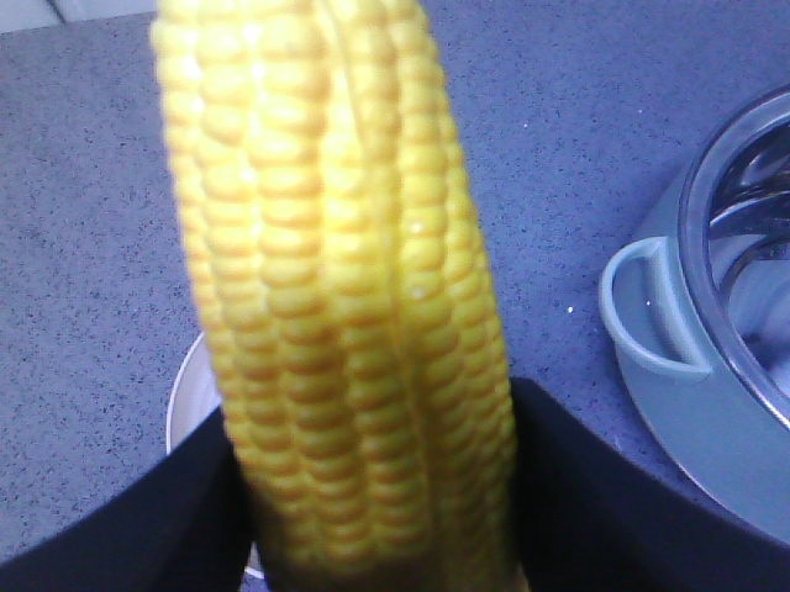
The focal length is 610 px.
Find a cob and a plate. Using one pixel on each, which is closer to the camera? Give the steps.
Cob: at (346, 285), depth ≈ 7.9 cm
Plate: at (187, 395), depth ≈ 39.8 cm
Compare the depths: 7.9 < 39.8
Closer to the camera: cob
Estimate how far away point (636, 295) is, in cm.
32.9
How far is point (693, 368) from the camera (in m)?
0.28
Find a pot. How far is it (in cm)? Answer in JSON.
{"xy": [722, 384], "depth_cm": 28.5}
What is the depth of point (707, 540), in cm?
6.5
